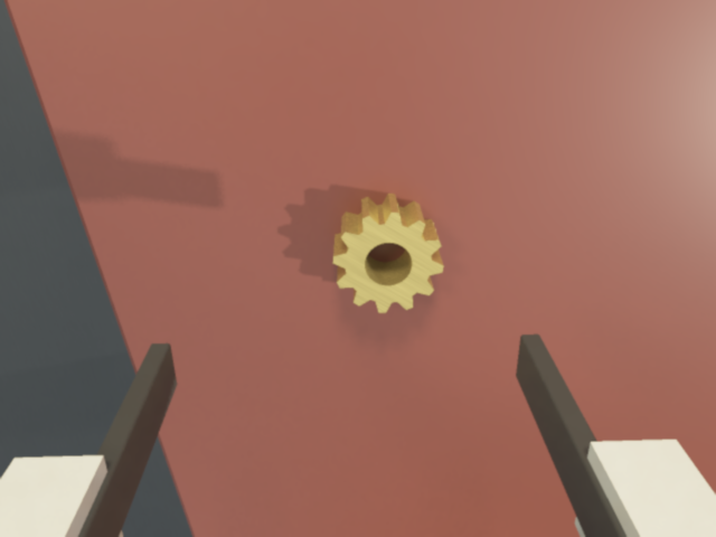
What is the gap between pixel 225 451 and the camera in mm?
260

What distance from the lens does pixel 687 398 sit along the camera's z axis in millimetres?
251

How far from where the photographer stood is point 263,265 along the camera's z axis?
0.737ft

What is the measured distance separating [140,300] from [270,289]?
0.158 ft

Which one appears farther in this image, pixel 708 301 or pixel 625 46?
pixel 708 301

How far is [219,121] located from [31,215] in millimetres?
963

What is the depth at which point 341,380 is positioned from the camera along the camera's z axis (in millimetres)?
246

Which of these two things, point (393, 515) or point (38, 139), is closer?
point (393, 515)

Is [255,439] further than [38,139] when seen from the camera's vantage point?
No

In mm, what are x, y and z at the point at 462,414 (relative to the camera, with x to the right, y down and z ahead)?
(42, 59, 254)

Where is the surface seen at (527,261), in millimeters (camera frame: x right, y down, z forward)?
(61, -3, 225)

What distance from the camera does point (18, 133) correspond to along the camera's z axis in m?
0.972

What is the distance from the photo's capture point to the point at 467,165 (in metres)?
0.210

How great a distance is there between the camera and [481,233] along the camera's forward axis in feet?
0.722

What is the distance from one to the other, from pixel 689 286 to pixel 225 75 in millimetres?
180

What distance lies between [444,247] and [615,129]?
2.69 inches

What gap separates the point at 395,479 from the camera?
26.8cm
